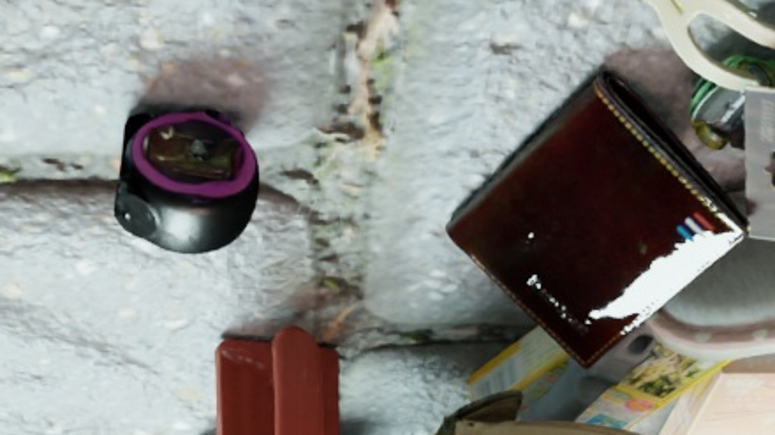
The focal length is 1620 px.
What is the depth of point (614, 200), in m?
0.722
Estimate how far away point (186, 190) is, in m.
0.647
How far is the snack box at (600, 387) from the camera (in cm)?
86.8
